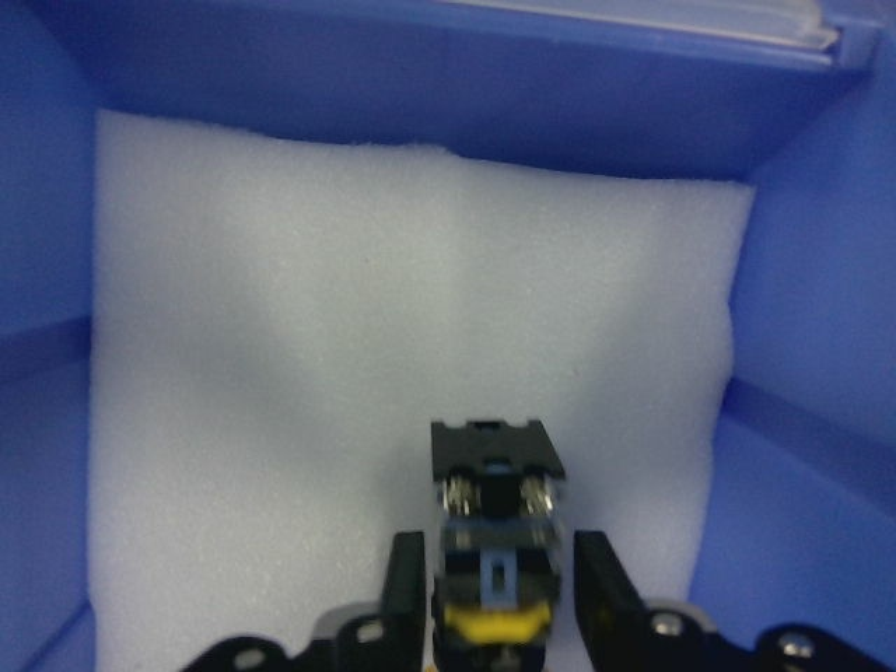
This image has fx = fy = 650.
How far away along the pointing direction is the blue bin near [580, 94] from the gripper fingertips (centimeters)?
2.1 centimeters
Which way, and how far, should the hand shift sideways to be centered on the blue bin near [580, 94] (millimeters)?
22 millimeters right
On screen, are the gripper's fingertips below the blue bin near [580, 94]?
yes
